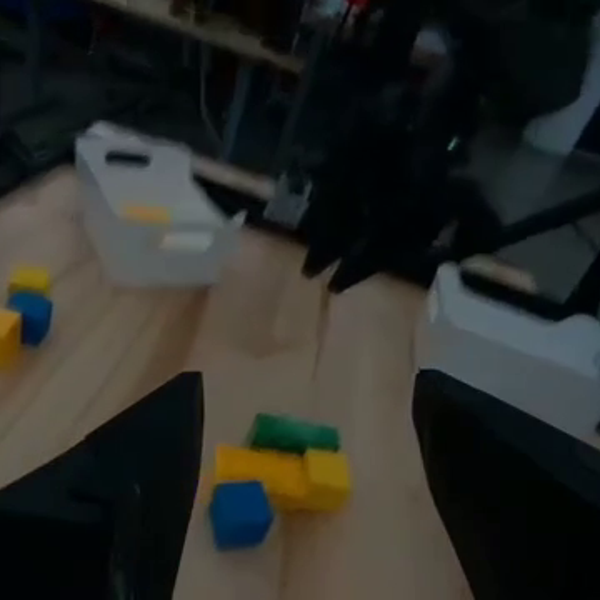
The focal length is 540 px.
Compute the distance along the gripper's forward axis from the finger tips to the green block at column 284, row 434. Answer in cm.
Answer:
23.9 centimeters
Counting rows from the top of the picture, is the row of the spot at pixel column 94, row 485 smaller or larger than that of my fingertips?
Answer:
larger
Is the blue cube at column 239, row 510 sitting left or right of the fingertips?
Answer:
left
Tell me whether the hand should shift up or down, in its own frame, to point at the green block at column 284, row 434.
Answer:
down
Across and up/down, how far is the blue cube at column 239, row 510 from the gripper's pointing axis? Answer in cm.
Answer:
2.6 centimeters left, 17.4 centimeters down
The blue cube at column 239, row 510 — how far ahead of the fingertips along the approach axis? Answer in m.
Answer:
0.170 meters
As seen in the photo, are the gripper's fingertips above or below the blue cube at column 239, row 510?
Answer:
above
